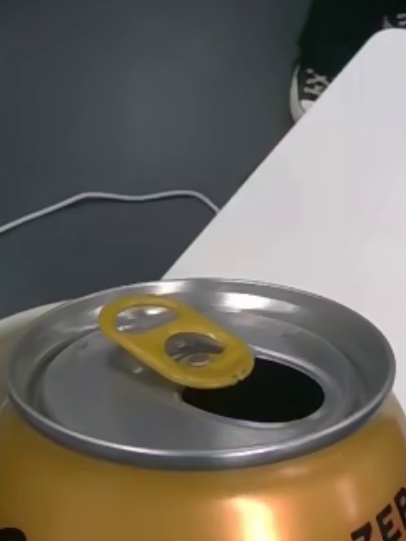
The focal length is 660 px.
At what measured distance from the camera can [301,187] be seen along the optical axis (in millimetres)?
562

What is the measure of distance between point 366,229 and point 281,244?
78 mm

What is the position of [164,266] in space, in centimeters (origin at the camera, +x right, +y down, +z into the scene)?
(-7.8, -0.8, 133.9)

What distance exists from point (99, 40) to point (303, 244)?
1.153 m

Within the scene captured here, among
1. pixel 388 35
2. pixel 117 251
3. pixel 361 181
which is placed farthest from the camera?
pixel 117 251

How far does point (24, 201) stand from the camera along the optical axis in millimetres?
1351

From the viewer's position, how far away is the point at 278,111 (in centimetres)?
151.8

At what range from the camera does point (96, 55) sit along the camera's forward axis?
1508 mm

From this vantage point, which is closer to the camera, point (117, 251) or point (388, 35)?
point (388, 35)

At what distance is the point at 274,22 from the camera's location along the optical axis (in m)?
1.617

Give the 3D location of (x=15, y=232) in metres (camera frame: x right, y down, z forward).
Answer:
(-0.376, -0.075, 1.323)

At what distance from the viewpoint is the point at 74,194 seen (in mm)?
1370

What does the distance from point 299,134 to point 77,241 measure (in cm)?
82.8

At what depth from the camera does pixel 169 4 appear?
62.71 inches

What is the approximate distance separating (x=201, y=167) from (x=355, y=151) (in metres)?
0.871

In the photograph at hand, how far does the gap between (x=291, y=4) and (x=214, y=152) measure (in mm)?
486

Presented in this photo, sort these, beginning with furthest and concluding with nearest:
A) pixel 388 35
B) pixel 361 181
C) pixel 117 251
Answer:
pixel 117 251, pixel 388 35, pixel 361 181

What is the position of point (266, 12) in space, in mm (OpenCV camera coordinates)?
(156, -633, 1625)

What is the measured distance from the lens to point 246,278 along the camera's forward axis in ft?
1.707

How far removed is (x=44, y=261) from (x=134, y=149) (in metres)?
0.320

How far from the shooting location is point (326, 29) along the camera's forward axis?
54.90 inches
